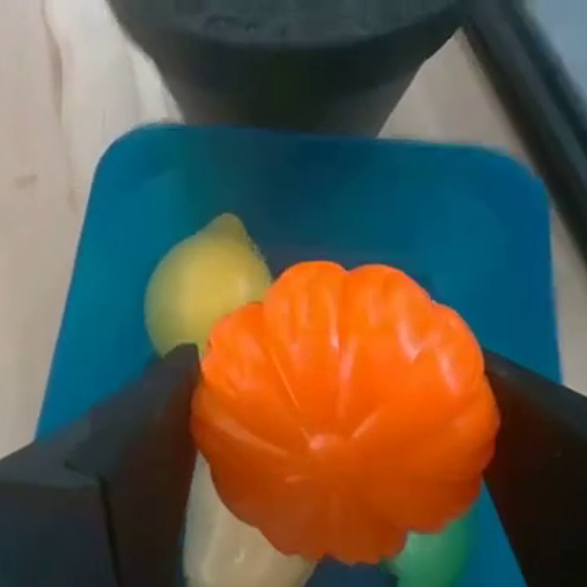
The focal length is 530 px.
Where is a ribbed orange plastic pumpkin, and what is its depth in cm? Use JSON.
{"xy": [344, 418], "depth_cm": 7.5}
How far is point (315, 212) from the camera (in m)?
0.192
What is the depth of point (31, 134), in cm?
23.5
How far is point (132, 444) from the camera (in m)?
0.065
